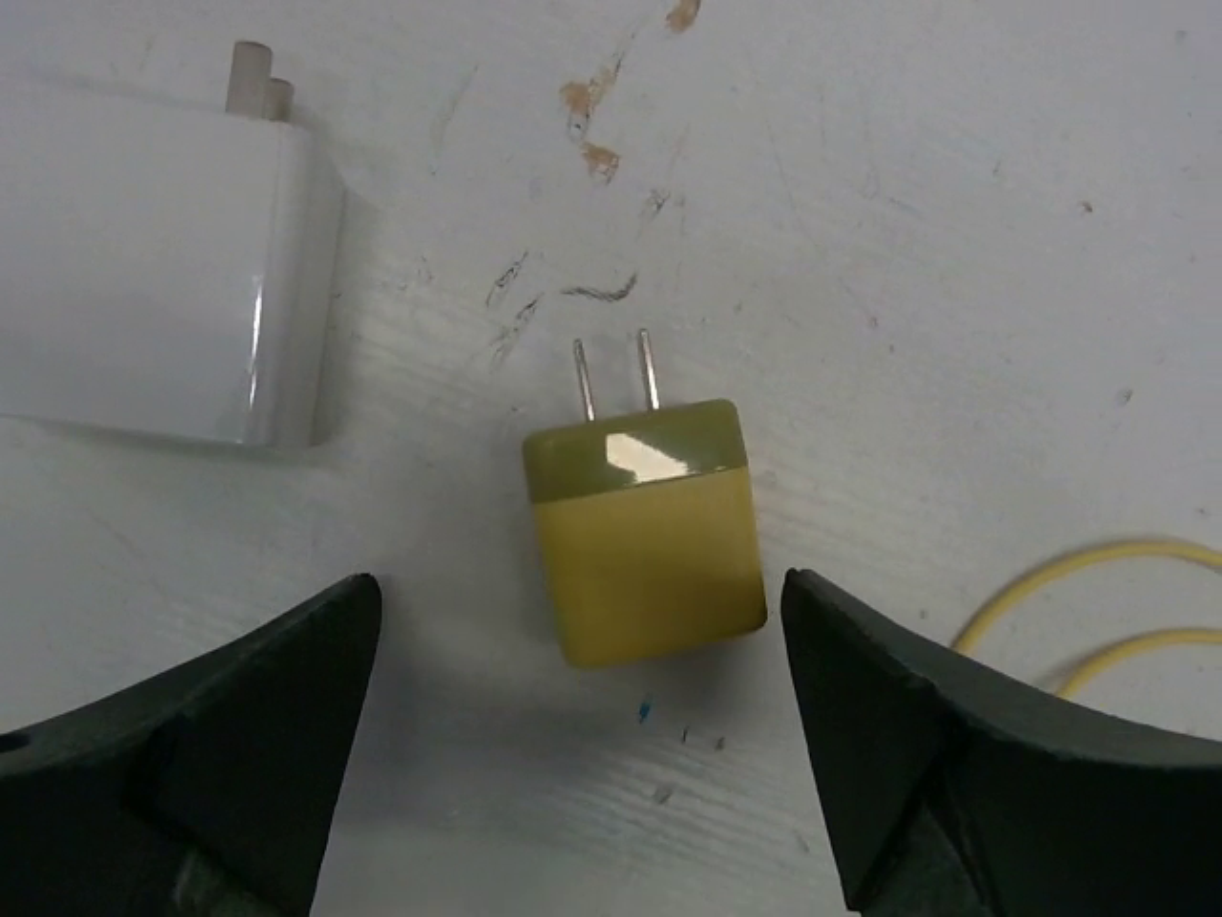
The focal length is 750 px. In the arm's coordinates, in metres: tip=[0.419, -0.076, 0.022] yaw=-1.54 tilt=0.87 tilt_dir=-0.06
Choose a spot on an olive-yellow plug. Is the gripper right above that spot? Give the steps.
Olive-yellow plug: pixel (646, 539)
Where the gripper would land: (582, 587)
Error right in the image ≈ 0.010 m
Error up in the image ≈ 0.011 m
Image right, in the arm's axes = (cos(yaw), sin(yaw)) = (cos(-1.54), sin(-1.54)) = (0.031, -1.000)
Image up, in the arm's axes = (-sin(yaw), cos(yaw)) = (1.000, 0.031)
Move = error right × image right + error up × image up = 0.010 × (0.031, -1.000) + 0.011 × (1.000, 0.031) = (0.011, -0.010) m
New position = tip + move = (0.419, -0.076) + (0.011, -0.010) = (0.430, -0.086) m
Length of the move = √(0.011² + (-0.010)²) = 0.015 m
Lined up (within 0.02 m)? 0.015 < 0.02, so yes
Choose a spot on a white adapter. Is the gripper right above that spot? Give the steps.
White adapter: pixel (153, 270)
Where the gripper would land: (582, 587)
Error right in the image ≈ -0.073 m
Error up in the image ≈ 0.056 m
Image right, in the arm's axes = (cos(yaw), sin(yaw)) = (cos(-1.54), sin(-1.54)) = (0.031, -1.000)
Image up, in the arm's axes = (-sin(yaw), cos(yaw)) = (1.000, 0.031)
Move = error right × image right + error up × image up = -0.073 × (0.031, -1.000) + 0.056 × (1.000, 0.031) = (0.054, 0.075) m
New position = tip + move = (0.419, -0.076) + (0.054, 0.075) = (0.473, -0.001) m
Length of the move = √(0.054² + 0.075²) = 0.092 m
Lined up (within 0.02 m)? 0.092 ≥ 0.02, so no
